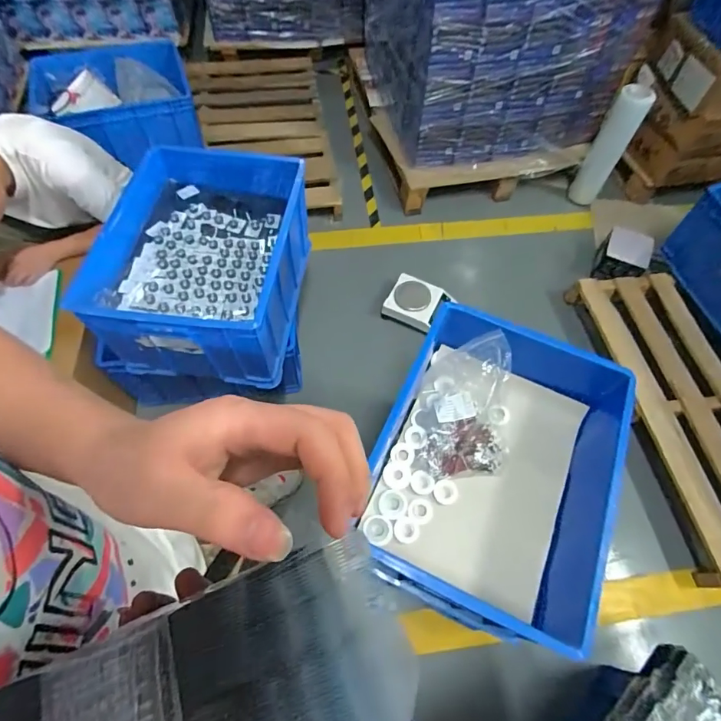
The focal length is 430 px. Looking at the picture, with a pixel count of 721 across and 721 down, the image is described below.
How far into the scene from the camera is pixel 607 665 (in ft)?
3.59

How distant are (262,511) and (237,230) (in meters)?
1.11

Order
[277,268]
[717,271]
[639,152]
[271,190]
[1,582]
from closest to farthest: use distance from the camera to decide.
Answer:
1. [1,582]
2. [277,268]
3. [271,190]
4. [717,271]
5. [639,152]

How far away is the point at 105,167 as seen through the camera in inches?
51.76

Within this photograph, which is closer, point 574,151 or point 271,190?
point 271,190

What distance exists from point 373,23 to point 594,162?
1.37 meters

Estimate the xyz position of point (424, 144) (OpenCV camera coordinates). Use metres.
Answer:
(0.272, -0.915, 1.824)

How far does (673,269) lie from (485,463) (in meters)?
1.38

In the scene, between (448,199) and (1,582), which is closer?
(1,582)

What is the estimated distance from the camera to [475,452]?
3.038 feet

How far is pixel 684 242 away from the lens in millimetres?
1669

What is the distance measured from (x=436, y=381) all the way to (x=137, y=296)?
73.8cm

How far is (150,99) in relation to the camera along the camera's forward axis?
64.90 inches

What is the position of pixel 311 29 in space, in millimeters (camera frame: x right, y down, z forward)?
(-268, -1821, 2367)

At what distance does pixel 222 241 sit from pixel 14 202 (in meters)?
0.58

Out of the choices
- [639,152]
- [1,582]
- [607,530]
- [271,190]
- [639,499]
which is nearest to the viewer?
[1,582]

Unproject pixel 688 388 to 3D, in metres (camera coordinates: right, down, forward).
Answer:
(1.098, 0.094, 1.440)

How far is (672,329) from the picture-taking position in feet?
5.14

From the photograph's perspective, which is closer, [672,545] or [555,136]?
[672,545]

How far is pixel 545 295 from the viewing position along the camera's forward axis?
1.98m

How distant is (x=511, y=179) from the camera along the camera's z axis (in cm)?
194.8

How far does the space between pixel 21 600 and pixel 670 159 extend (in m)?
2.44

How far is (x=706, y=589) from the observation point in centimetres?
117.8
